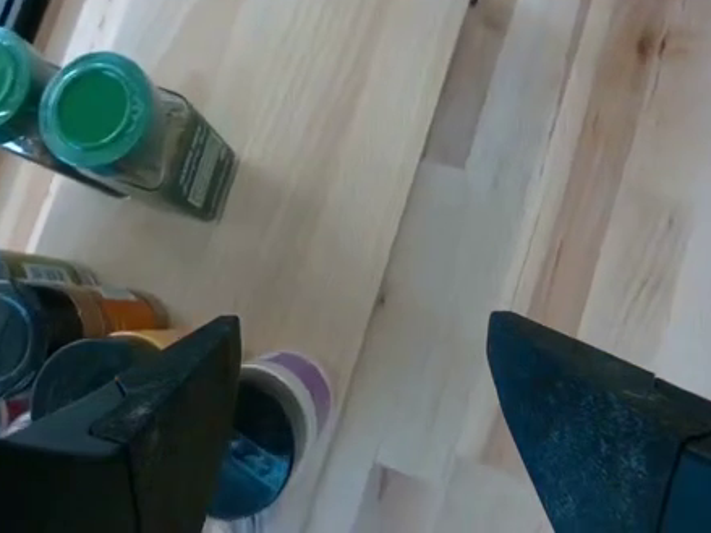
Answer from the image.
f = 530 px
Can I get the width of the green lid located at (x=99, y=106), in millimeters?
About 44 mm across.
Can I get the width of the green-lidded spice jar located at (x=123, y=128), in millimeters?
About 43 mm across.
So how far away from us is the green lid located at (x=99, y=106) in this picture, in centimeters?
19.1 cm.
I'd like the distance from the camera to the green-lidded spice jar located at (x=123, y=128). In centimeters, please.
18.8 cm.
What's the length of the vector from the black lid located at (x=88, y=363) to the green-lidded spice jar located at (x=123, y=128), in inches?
I get 3.2 in.
